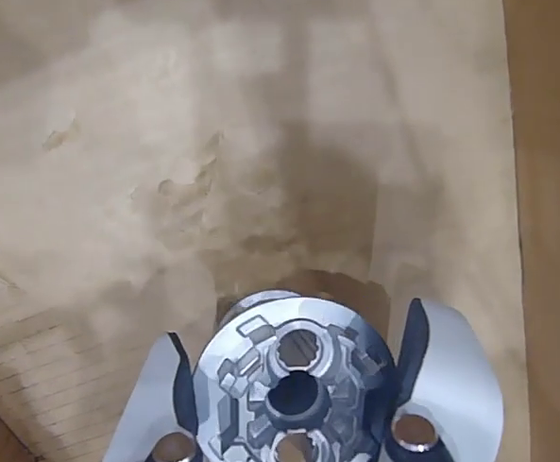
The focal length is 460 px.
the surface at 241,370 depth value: 11 centimeters
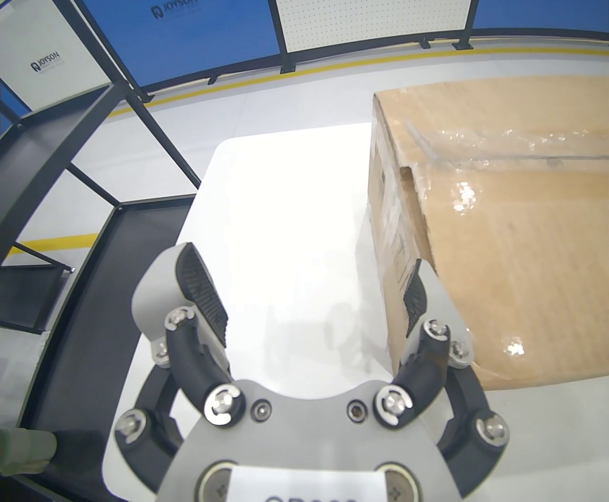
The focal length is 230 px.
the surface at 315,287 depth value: 30 centimeters
